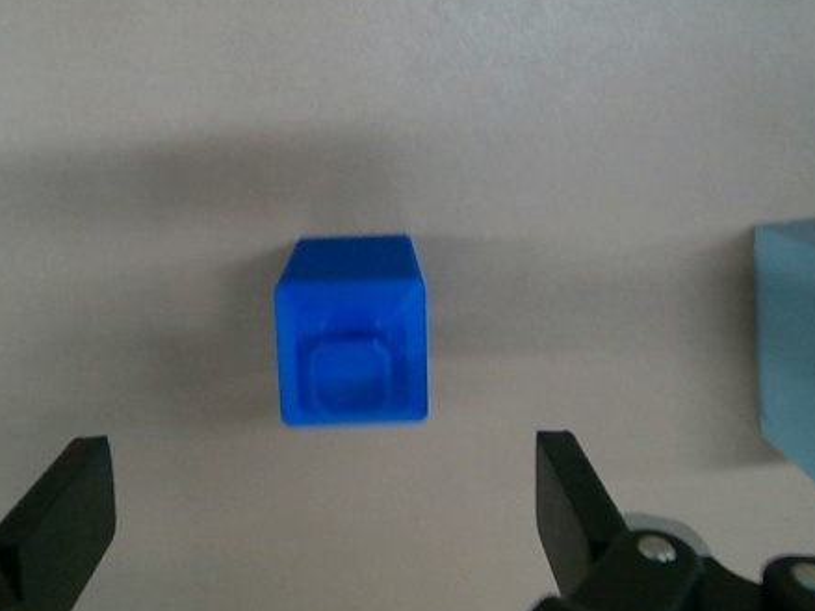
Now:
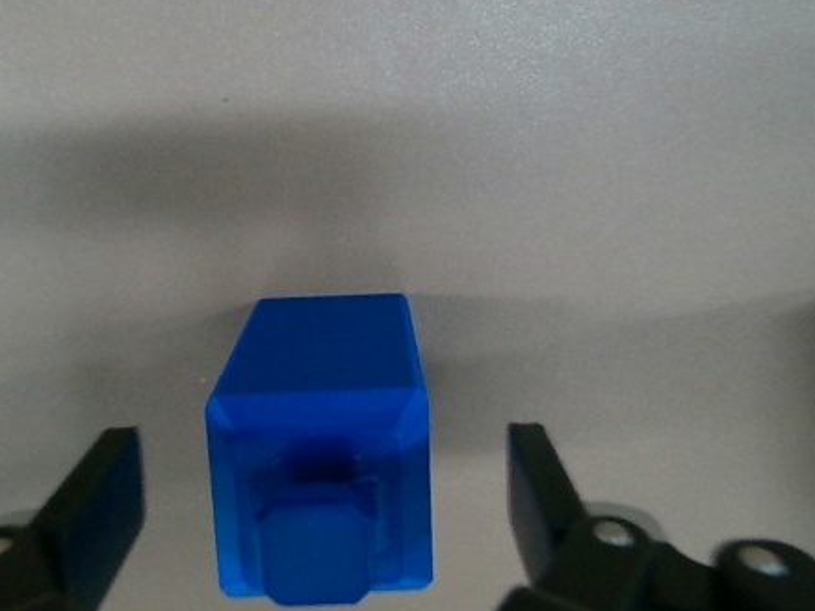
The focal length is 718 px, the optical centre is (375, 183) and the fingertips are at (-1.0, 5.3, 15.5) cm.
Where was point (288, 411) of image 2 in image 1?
[330, 294]
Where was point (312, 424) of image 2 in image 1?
[346, 302]
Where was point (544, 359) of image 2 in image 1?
[514, 284]
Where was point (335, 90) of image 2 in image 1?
[357, 81]
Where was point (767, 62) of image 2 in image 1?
[680, 61]
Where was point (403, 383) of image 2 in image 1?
[409, 276]
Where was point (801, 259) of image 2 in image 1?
[707, 209]
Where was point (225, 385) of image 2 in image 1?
[286, 278]
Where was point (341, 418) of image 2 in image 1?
[367, 296]
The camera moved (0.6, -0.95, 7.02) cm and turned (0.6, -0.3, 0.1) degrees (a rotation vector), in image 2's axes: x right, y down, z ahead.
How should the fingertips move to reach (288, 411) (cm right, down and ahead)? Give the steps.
Same point in image 1: (330, 294)
Lens distortion: small
Corrected for the turn = (330, 294) rotated by (-0.6, 0.3, -0.1) degrees = (334, 302)
Disparity in y = 302 - 411 = -109 px
Pixels from centre = 302 - 183 = 119 px
Depth = (focal length * move down - pixels from centre * move ahead) / disparity = (718 * (-0.95) - 119 * 7.02) / (-109) = (-682.1 - 835.38) / (-109) = -1517.48 / (-109) = 13.9 cm
Right of the camera = (x - centre x) * depth / focal length = (288 - 375) * 13.9 / 718 = -1.7 cm
Down from the camera = (y - centre y) * depth / focal length = (411 - 183) * 13.9 / 718 = 4.4 cm
From the fingertips = (right, down, depth) - fingertips = (-1.7, 4.4, 13.9) - (-1.0, 5.3, 15.5) = (-0.7, -0.9, -1.6) cm
Would closing now pinch that exact spot? maybe
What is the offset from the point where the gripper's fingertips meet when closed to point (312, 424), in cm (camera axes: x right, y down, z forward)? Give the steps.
Same point in image 1: (346, 302)
Lens distortion: small
Corrected for the turn = (346, 302) rotated by (-0.6, 0.3, -0.1) degrees = (350, 310)
Disparity in y = 310 - 424 = -114 px
Pixels from centre = 310 - 183 = 127 px
Depth = (focal length * move down - pixels from centre * move ahead) / disparity = (718 * (-0.95) - 127 * 7.02) / (-114) = (-682.1 - 891.54) / (-114) = -1573.64 / (-114) = 13.8 cm
Right of the camera = (x - centre x) * depth / focal length = (312 - 375) * 13.8 / 718 = -1.2 cm
Down from the camera = (y - centre y) * depth / focal length = (424 - 183) * 13.8 / 718 = 4.6 cm
From the fingertips = (right, down, depth) - fingertips = (-1.2, 4.6, 13.8) - (-1.0, 5.3, 15.5) = (-0.2, -0.7, -1.7) cm
Would closing now pinch that exact spot? yes
